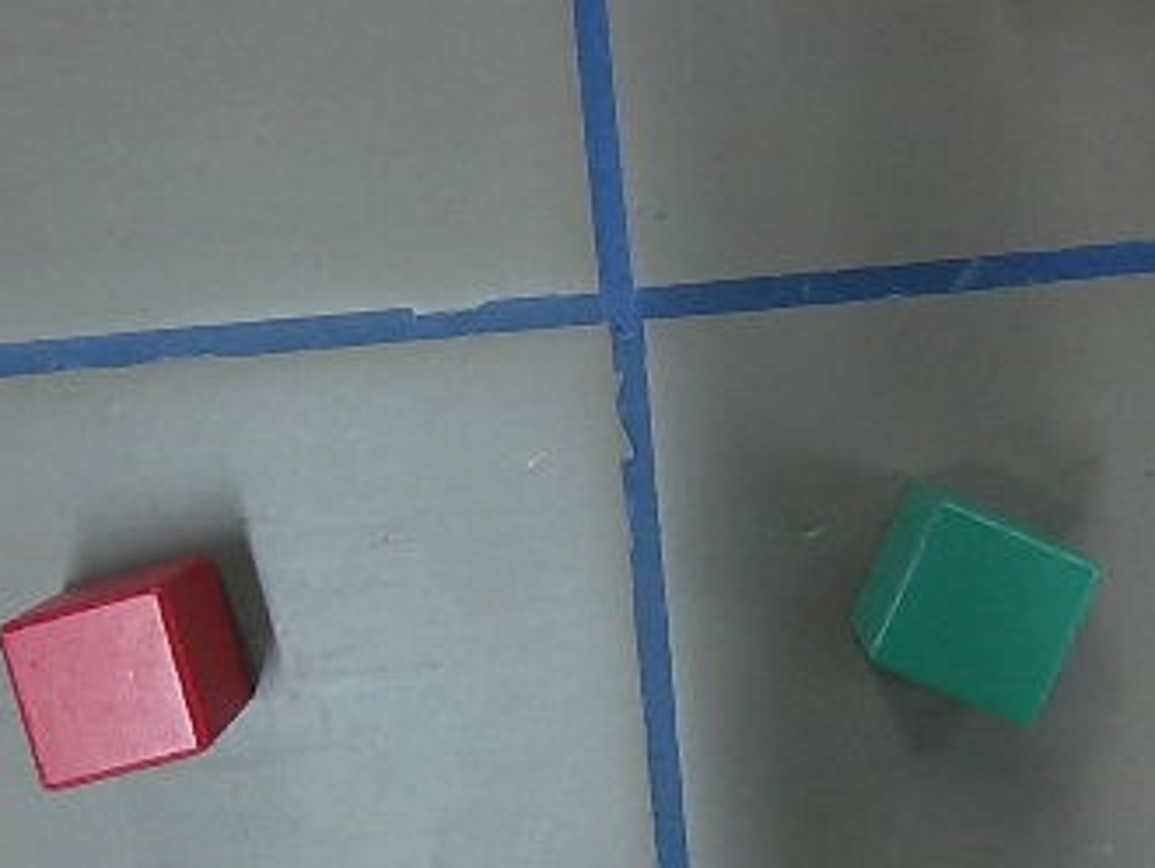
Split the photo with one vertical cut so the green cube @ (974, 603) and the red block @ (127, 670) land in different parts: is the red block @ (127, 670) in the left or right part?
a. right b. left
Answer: b
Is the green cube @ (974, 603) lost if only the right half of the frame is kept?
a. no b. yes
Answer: a
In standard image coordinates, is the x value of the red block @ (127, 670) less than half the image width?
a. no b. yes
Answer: b
